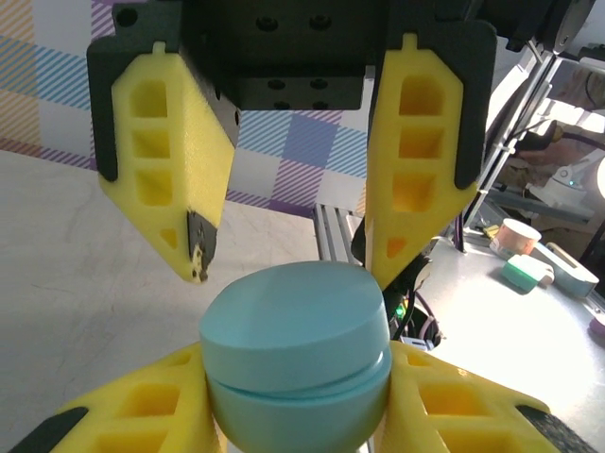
Check: the closed teal charging case located at (294, 331) nearer than 9 centimetres to camera? Yes.
If you stretched a string from the closed teal charging case located at (294, 331) straight to the spot at pixel (27, 252), how long would it be (centimeters)? Close to 47.4 centimetres.
In this picture, how far from the camera is the spot at pixel (544, 267) (centimeters)? Approximately 69.9 centimetres.
Going by depth from the camera, is the spot at pixel (336, 206) the nearer one relative to the spot at pixel (88, 332)? No.
